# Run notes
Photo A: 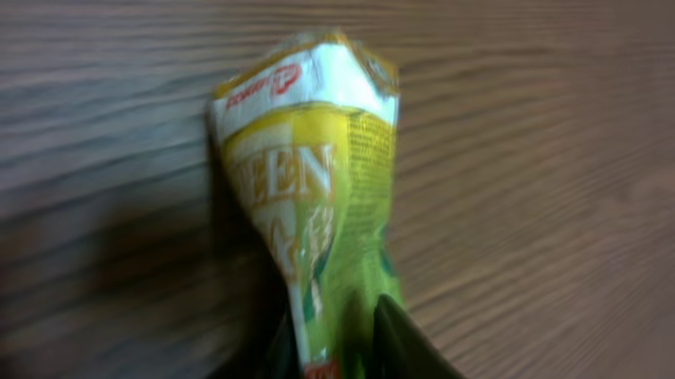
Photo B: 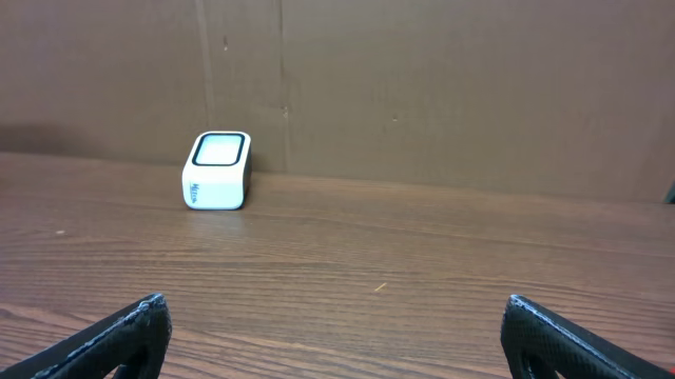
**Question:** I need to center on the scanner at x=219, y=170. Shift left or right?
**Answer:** left

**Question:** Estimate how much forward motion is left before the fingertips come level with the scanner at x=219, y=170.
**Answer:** about 39.7 centimeters

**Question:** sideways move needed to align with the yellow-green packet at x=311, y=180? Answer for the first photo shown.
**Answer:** left 0.5 centimeters

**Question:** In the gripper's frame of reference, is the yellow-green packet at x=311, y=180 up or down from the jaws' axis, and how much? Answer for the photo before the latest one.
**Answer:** up 3.9 centimeters

